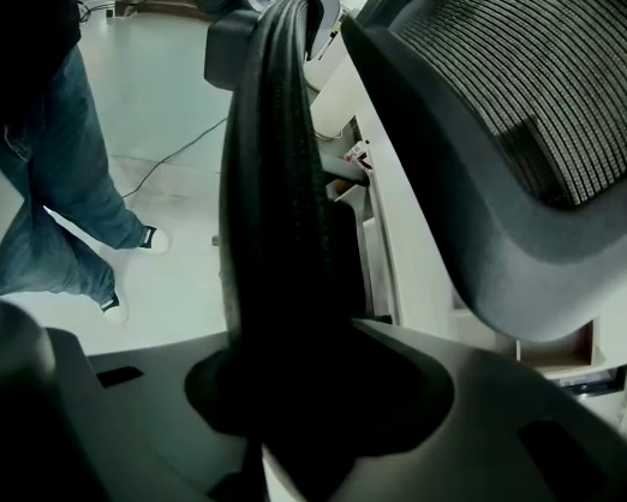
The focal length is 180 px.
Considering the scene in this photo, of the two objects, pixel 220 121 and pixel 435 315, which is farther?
pixel 220 121

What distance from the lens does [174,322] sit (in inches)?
29.99

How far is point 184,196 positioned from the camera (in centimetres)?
88.8

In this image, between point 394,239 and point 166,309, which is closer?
point 394,239

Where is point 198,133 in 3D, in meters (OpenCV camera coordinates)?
(-0.573, -0.565, 0.704)

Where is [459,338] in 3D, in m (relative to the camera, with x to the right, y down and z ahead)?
(0.665, 0.417, 0.667)

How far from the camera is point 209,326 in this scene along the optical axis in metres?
0.84

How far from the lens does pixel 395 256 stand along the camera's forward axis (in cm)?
56.6

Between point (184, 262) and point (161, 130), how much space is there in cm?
67.8

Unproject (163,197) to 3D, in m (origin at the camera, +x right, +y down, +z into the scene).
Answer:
(-0.848, -0.284, 0.832)

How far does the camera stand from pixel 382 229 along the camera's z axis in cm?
62.6

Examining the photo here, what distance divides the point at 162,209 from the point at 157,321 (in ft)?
1.93

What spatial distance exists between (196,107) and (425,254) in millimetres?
1340

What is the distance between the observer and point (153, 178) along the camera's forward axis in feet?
2.30

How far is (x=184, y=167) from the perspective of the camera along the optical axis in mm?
678

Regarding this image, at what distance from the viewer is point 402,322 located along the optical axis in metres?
0.52

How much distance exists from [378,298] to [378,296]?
0.54 inches

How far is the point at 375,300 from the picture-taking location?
988 millimetres

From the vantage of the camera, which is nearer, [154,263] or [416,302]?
[416,302]

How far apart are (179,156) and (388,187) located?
92.7 centimetres

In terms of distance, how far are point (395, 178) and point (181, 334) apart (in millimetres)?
1240
